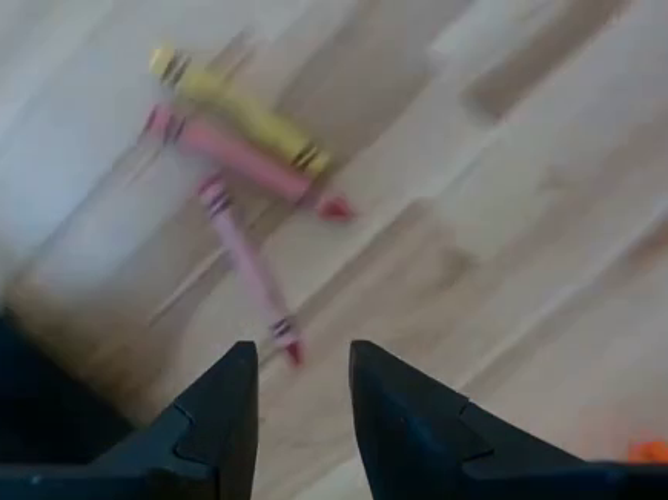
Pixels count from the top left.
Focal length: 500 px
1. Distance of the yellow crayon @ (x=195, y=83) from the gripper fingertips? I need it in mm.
approx. 135 millimetres
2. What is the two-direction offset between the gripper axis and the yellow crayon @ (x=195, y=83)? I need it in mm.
left by 37 millimetres, up by 61 millimetres
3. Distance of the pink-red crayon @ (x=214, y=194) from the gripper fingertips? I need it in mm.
approx. 118 millimetres
